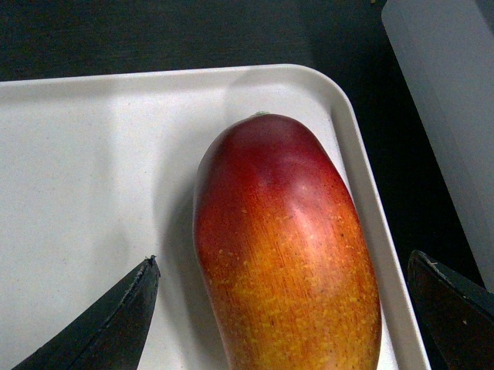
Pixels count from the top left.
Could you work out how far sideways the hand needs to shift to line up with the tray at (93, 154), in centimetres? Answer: 9.0 left
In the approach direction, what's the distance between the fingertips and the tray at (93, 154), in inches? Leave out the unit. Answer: 2.7
